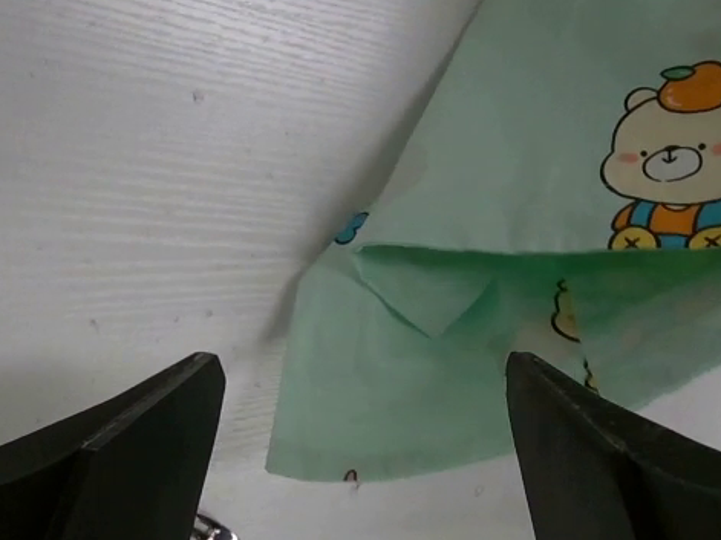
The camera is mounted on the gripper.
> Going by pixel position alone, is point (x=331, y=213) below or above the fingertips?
Above.
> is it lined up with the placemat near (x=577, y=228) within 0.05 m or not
No.
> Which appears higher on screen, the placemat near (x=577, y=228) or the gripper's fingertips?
The placemat near (x=577, y=228).
